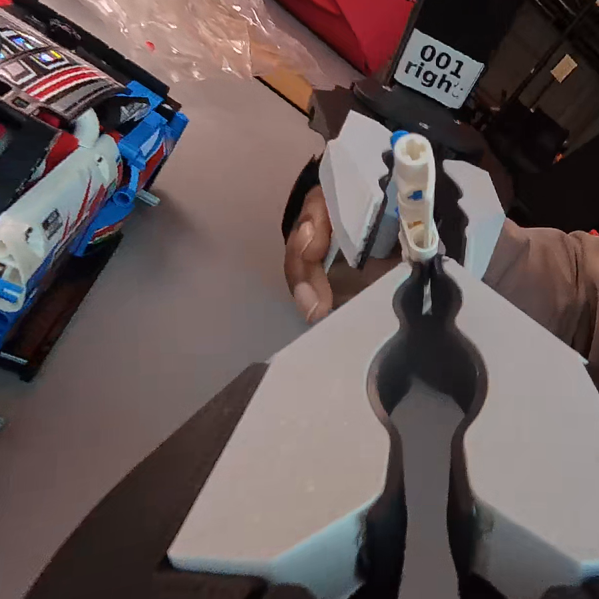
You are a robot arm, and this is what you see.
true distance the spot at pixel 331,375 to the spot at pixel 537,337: 4 centimeters
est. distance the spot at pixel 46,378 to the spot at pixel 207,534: 15 centimeters
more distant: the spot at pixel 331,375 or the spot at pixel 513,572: the spot at pixel 331,375
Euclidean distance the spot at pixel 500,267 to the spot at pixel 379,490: 31 centimeters
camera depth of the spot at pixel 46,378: 21 centimeters
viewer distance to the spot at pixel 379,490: 7 centimeters
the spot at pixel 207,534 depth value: 7 centimeters
